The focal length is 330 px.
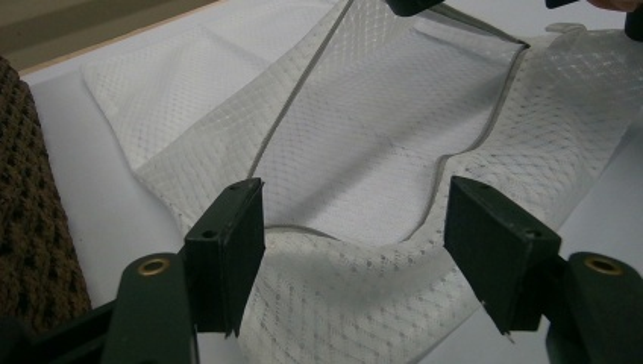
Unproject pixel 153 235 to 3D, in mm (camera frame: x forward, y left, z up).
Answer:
(177, 91, -29)

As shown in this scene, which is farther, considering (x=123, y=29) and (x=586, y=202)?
(x=123, y=29)

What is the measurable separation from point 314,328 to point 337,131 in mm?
128

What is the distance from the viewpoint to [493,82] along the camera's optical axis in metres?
0.234

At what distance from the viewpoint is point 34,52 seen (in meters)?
1.097

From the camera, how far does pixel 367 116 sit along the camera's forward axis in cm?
22.8

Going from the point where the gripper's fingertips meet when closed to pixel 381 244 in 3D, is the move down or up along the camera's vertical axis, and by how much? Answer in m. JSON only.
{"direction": "down", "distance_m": 0.023}

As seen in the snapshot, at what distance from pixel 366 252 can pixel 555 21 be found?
11.22 inches

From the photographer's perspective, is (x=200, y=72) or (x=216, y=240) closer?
(x=216, y=240)

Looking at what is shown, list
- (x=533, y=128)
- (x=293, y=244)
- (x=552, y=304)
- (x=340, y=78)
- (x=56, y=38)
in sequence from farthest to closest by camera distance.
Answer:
(x=56, y=38)
(x=340, y=78)
(x=533, y=128)
(x=293, y=244)
(x=552, y=304)

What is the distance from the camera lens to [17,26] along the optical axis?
41.03 inches

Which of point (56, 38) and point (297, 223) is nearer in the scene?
point (297, 223)

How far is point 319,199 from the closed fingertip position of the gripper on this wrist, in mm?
69

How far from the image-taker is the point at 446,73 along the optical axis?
0.251 meters

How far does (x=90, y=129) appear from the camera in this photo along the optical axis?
25.7 cm

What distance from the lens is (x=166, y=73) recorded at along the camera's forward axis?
30.7 centimetres

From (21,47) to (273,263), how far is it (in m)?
1.411

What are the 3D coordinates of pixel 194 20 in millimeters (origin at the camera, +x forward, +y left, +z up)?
(396, 154, 196)

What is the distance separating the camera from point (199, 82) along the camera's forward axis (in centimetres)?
28.7

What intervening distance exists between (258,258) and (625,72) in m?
0.258

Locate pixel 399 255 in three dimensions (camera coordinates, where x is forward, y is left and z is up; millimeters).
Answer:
(149, -35, -33)

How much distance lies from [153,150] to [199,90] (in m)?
0.077

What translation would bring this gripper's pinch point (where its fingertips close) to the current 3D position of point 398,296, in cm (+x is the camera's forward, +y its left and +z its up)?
(2.7, -2.3, -4.1)

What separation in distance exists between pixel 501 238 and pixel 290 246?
0.332 feet

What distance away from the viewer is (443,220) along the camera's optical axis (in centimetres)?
16.1

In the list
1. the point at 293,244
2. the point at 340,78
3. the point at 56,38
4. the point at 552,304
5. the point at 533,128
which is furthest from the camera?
the point at 56,38

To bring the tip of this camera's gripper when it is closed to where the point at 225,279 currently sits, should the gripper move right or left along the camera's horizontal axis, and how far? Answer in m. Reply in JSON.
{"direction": "left", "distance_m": 0.030}
